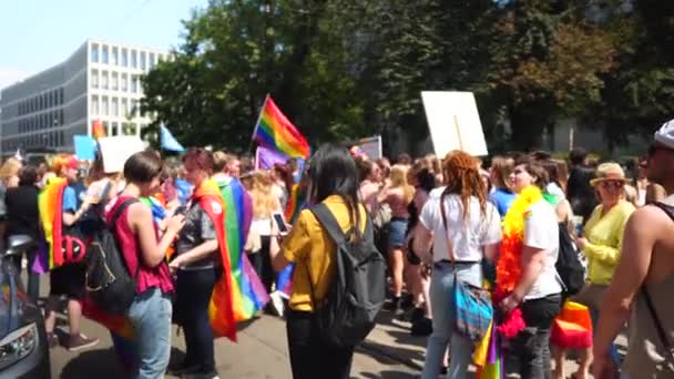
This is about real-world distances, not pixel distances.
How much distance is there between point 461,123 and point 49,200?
4.16 metres

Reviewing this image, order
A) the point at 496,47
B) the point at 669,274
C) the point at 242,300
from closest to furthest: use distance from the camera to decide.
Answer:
the point at 669,274, the point at 242,300, the point at 496,47

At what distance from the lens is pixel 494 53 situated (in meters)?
25.5

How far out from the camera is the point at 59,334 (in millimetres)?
7719

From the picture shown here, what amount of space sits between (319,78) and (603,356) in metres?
35.0

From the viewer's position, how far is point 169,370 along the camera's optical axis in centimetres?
641

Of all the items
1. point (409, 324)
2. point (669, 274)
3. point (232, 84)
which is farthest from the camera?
point (232, 84)

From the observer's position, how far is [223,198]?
6078 mm

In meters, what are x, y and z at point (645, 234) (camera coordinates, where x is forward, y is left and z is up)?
(2.66, -1.09, -0.16)

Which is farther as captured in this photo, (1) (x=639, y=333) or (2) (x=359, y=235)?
(2) (x=359, y=235)

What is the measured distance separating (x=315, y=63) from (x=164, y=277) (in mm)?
33103

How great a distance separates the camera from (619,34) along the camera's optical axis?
25.9 m

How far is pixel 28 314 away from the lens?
4445 millimetres

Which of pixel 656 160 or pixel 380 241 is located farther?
pixel 380 241

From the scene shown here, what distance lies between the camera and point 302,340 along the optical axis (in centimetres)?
377

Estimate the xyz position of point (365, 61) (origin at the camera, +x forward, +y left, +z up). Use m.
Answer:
(28.89, -1.09, 4.92)

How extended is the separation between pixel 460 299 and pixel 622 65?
975 inches

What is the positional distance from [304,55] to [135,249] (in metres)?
33.4

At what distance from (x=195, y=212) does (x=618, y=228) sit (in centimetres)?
310

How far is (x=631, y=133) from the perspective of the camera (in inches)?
1248

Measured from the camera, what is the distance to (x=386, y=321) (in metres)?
8.47

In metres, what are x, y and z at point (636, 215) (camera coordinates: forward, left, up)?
(2.69, -1.07, -0.09)

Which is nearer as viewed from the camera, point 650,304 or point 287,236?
point 650,304
